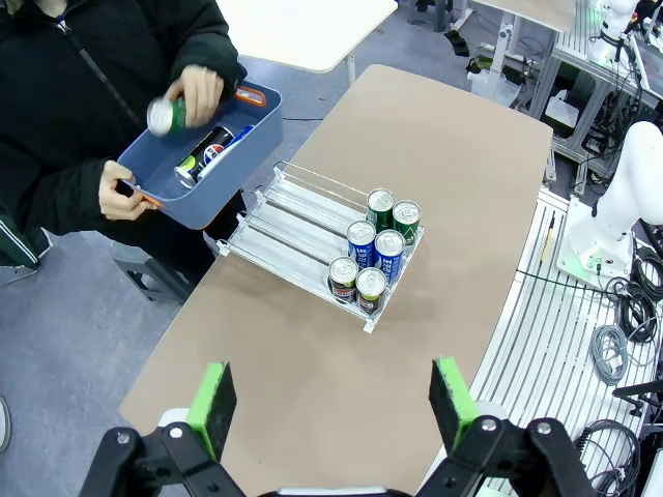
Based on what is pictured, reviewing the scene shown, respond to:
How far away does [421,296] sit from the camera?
2.403 ft

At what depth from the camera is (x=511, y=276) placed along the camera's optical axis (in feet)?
2.406

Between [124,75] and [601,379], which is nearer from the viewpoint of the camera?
[124,75]

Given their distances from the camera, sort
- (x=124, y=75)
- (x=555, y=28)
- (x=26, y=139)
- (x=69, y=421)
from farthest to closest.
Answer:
(x=69, y=421) > (x=555, y=28) > (x=124, y=75) > (x=26, y=139)

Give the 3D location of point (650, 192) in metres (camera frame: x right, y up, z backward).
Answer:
(0.634, 0.118, -0.543)

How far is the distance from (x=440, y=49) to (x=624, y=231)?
237.2 centimetres

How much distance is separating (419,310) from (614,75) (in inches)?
62.28

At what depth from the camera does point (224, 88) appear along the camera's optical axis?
0.652 m

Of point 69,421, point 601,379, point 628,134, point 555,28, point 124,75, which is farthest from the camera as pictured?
point 69,421

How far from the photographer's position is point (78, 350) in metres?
1.633

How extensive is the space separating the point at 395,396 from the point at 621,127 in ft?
7.377

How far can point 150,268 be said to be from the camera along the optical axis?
4.605 ft

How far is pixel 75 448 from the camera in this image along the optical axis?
138.1 centimetres

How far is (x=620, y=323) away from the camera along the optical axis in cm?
77.1

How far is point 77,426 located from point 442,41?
11.719 feet

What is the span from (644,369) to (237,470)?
1.020 meters

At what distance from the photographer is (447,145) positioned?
899 millimetres

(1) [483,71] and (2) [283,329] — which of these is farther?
(1) [483,71]

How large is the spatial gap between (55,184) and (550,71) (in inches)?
78.66

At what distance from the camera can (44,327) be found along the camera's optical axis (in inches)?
67.10

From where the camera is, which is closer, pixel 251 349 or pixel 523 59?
pixel 251 349

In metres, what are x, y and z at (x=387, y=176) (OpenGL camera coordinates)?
(0.131, 0.178, -0.869)

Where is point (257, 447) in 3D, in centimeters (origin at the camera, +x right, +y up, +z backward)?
(-14.2, -36.9, -62.2)
